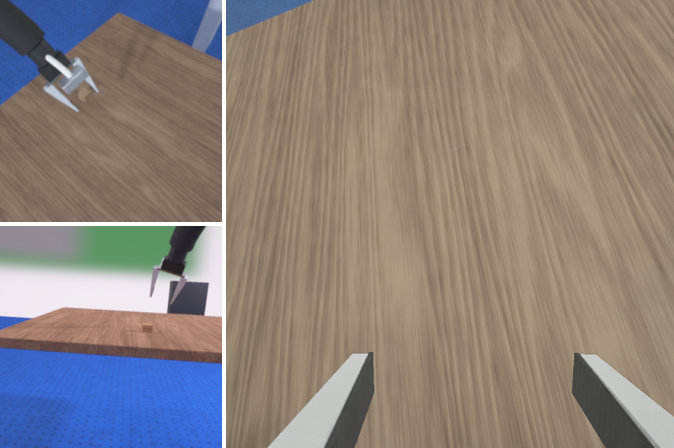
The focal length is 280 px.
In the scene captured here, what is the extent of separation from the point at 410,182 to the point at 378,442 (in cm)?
20.3

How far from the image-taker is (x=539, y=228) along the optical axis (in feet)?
0.73

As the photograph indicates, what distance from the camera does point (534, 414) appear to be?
18.0cm

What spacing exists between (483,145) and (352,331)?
197mm

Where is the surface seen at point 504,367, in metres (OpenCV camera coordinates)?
(0.037, 0.097, 0.193)

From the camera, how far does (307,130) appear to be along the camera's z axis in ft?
1.09

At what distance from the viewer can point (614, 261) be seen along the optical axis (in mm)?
201

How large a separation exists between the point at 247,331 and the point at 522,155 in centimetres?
29.0

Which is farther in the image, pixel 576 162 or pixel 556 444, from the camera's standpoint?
pixel 576 162

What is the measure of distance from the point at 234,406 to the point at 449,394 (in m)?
0.18

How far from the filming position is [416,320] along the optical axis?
22.0 centimetres

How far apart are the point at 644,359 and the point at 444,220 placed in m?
0.17

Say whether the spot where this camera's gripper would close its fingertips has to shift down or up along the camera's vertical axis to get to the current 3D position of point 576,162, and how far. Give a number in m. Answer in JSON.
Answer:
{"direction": "up", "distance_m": 0.103}

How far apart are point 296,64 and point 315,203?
0.23m

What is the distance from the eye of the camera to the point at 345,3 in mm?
414

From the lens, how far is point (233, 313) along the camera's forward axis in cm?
26.4

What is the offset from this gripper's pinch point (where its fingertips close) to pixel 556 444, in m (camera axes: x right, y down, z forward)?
(0.056, 0.081, 0.071)

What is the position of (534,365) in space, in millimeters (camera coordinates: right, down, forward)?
(56, 94, 190)

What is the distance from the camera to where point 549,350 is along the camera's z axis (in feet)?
0.62

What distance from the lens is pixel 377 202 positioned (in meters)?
0.27

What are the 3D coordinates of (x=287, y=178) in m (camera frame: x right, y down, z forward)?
(-0.179, -0.050, 0.311)
